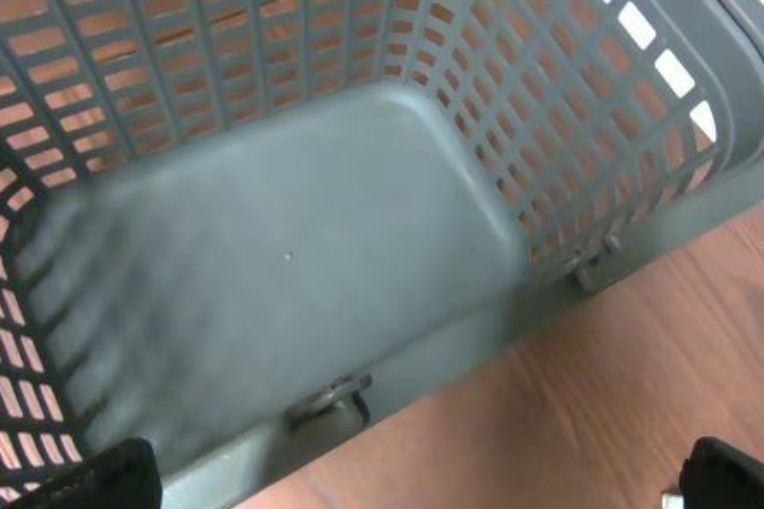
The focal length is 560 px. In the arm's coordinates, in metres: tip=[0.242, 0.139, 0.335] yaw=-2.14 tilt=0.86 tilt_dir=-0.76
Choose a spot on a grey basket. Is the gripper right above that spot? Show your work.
Grey basket: at (380, 221)
Going straight down, the gripper lands at: (311, 493)
Offset right in the picture: about 0.040 m
Offset up in the picture: about 0.213 m
Picture right, in the arm's axes = (cos(yaw), sin(yaw)) = (cos(-2.14), sin(-2.14)) = (-0.539, -0.842)
Picture up, in the arm's axes = (-sin(yaw), cos(yaw)) = (0.842, -0.539)
Move = offset right * picture right + offset up * picture up = 0.040 * (-0.539, -0.842) + 0.213 * (0.842, -0.539) = (0.158, -0.148) m
New position = tip + move = (0.242, 0.139) + (0.158, -0.148) = (0.400, -0.009) m
Length of the move = sqrt(0.158^2 + (-0.148)^2) = 0.216 m
Lined up (within 0.02 m)? 0.216 >= 0.02, so no
